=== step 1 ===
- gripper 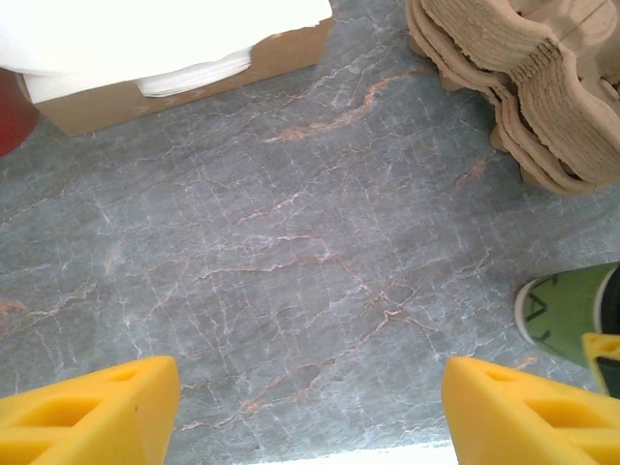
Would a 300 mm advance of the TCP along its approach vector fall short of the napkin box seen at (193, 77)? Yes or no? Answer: No.
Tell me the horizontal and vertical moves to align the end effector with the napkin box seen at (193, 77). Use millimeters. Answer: Move the gripper 82 mm to the left and 54 mm up.
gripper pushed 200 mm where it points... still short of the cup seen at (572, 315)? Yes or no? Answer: No.
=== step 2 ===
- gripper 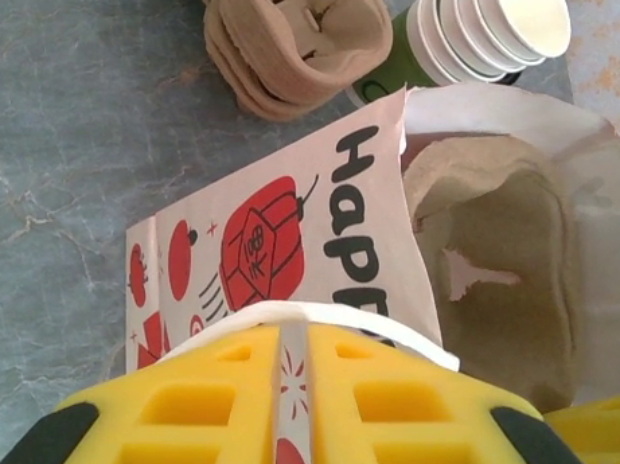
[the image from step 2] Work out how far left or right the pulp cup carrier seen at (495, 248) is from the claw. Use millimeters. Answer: 81 mm to the right, roughly.
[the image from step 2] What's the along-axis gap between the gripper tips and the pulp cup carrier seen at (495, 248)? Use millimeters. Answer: 106 mm.
